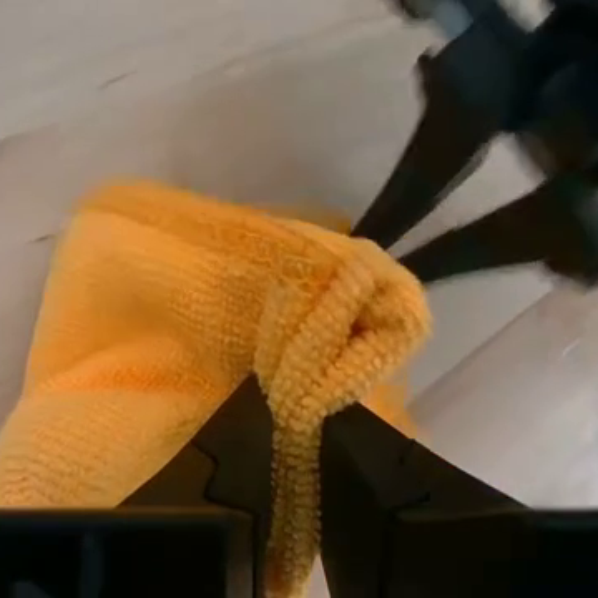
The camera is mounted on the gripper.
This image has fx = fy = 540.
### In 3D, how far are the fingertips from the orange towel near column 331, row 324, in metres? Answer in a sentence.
The gap between the jaw tips and the orange towel near column 331, row 324 is about 0.022 metres.

